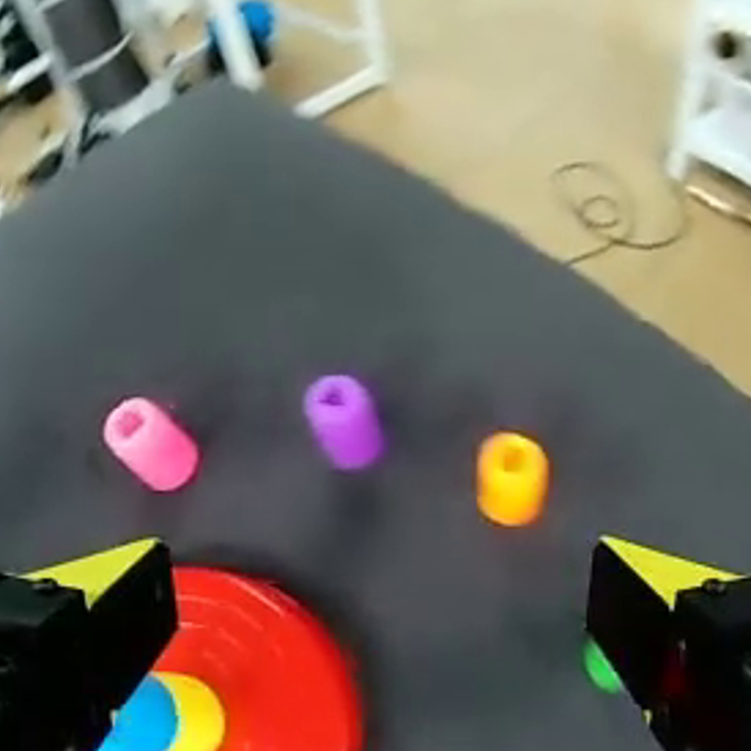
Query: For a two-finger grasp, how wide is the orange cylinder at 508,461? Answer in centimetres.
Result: 3
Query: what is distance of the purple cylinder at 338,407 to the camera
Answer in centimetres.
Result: 30
